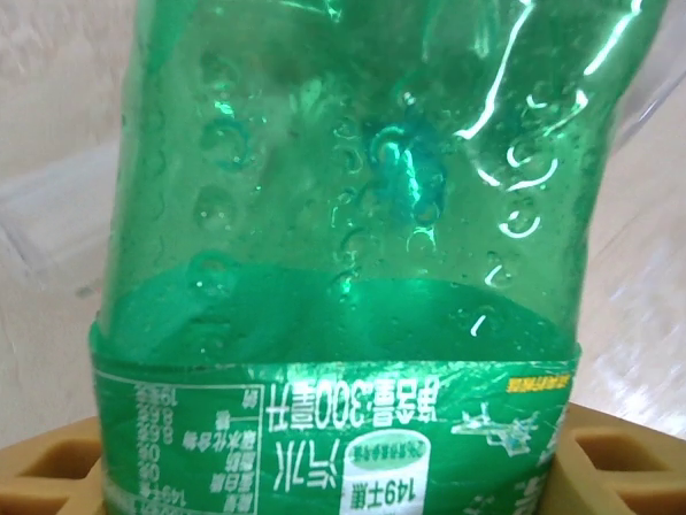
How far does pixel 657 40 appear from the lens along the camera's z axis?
0.34 m

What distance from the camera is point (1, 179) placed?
27.5 centimetres

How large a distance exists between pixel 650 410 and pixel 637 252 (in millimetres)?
95

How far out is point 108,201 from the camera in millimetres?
213

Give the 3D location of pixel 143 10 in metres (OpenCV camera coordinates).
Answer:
(-0.147, -0.182, 0.321)

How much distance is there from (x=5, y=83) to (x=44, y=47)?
37 mm

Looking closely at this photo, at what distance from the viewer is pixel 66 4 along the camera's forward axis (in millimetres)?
321

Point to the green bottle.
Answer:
(352,239)

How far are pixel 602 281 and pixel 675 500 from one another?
0.25 m

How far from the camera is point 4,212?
0.20 metres

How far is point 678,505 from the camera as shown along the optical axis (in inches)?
2.15

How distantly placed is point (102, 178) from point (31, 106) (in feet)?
0.45

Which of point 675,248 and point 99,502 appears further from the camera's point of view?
point 675,248

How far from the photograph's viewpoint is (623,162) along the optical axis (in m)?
0.30

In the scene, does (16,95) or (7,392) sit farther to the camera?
(16,95)

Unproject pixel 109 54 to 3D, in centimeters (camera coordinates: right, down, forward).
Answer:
(-16.5, -14.4, 30.9)

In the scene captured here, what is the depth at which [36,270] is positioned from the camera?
0.20 metres

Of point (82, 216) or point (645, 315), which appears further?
point (645, 315)
